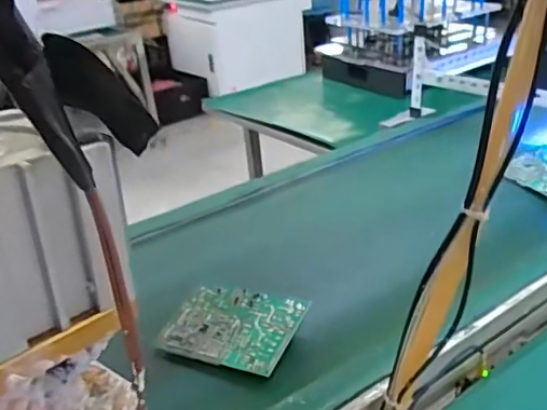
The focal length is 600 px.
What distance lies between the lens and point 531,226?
0.774 metres

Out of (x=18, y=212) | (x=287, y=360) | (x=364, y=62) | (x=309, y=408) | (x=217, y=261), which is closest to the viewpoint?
(x=18, y=212)

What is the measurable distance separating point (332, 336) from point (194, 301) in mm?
158

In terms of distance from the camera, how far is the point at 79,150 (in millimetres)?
111

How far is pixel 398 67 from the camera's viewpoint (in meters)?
1.466

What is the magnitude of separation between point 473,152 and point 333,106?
0.650 m

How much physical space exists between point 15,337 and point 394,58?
4.831 ft

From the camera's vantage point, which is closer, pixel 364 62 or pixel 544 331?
pixel 544 331

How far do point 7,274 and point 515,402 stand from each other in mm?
558

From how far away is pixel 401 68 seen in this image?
1461mm

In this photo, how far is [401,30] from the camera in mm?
1463

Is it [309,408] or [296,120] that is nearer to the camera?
[309,408]

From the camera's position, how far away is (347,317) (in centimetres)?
62.4

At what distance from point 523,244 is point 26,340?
0.700 meters

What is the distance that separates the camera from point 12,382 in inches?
4.65

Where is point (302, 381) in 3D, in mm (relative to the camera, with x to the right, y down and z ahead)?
(27, 162, 544)

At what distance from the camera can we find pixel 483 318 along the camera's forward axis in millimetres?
605

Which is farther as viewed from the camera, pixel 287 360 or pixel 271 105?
pixel 271 105

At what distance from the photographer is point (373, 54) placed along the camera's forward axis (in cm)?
153.3

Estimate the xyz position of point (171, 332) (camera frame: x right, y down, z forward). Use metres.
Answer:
(-0.106, 0.132, 0.621)

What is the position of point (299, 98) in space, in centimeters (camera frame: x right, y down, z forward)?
(7.0, -27.9, 160.8)

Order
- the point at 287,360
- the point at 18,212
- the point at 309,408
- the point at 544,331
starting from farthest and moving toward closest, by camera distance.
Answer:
the point at 544,331, the point at 287,360, the point at 309,408, the point at 18,212

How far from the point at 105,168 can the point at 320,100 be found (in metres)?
1.525
